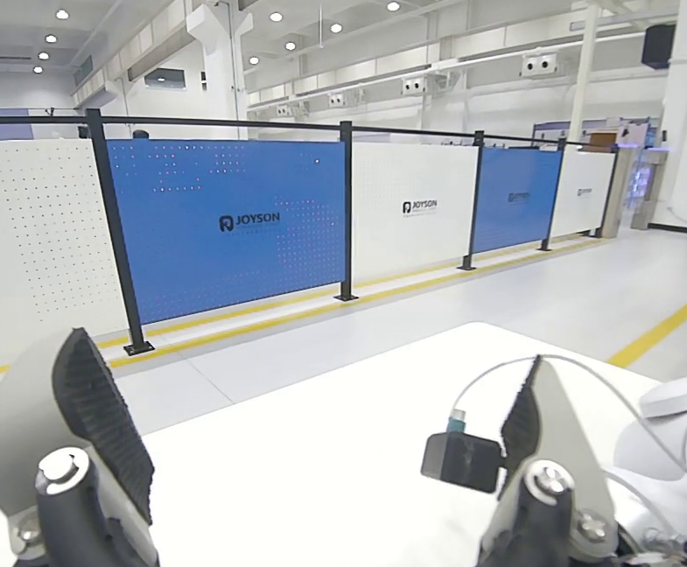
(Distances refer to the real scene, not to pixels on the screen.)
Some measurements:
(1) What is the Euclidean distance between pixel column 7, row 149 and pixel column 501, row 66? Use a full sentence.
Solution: A string stretched from pixel column 7, row 149 to pixel column 501, row 66 would measure 7.76 meters.
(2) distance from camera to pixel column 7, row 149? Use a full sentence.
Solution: Looking through the camera, pixel column 7, row 149 is about 1.71 meters away.
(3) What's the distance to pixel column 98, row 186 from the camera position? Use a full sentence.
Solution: The distance between the lens and pixel column 98, row 186 is 1.95 meters.
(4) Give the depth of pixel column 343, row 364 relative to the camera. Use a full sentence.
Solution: Measured from the camera, pixel column 343, row 364 is 2.05 meters away.
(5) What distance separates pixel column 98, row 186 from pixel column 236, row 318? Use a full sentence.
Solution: Measured in 3D, the distance from pixel column 98, row 186 to pixel column 236, row 318 is 1.03 meters.
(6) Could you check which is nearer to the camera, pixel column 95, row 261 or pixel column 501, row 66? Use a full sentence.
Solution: Out of pixel column 95, row 261 and pixel column 501, row 66, closest to the camera is pixel column 95, row 261.
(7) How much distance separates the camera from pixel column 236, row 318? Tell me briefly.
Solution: The depth of pixel column 236, row 318 is 2.58 meters.
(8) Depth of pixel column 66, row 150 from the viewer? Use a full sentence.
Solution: The range from the camera to pixel column 66, row 150 is 1.84 meters.
